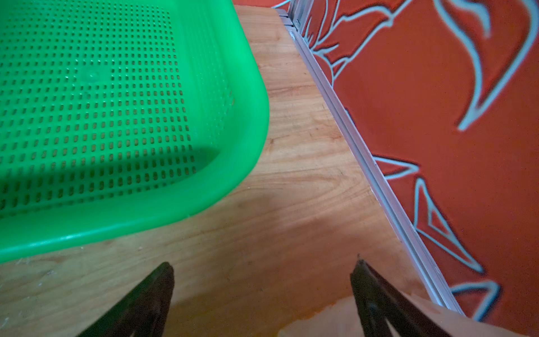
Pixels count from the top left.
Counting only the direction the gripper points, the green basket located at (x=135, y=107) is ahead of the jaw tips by 13.5 cm.
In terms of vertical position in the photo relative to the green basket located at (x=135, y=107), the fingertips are further down.
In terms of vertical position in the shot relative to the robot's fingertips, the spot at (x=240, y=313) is further down.
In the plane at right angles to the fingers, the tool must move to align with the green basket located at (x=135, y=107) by 13.4 cm left and 5.0 cm up.
